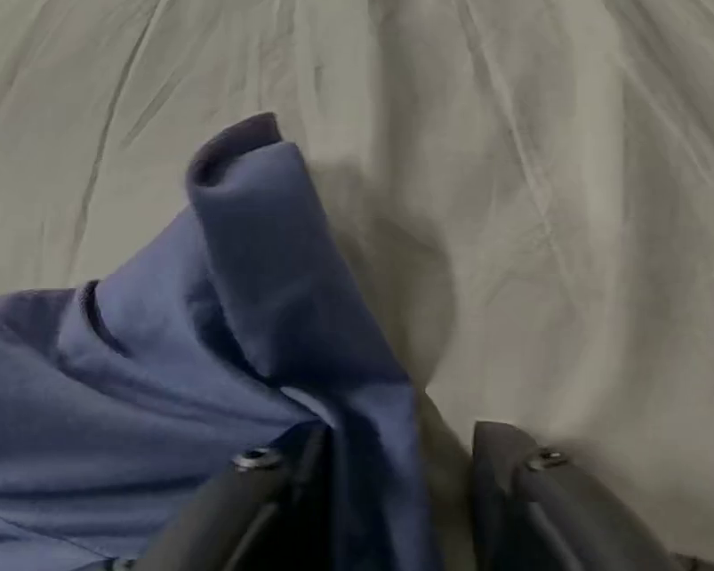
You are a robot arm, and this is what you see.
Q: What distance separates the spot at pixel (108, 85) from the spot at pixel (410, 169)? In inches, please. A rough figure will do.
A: 6
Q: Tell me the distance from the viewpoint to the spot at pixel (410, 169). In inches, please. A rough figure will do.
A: 6
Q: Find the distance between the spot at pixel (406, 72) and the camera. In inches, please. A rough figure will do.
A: 7
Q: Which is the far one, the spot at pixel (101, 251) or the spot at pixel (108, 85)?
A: spot at pixel (108, 85)
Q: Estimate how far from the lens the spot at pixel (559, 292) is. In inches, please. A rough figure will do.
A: 5
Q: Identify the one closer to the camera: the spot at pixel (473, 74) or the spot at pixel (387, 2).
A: spot at pixel (473, 74)
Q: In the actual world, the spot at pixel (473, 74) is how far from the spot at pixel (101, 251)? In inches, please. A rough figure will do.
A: 5
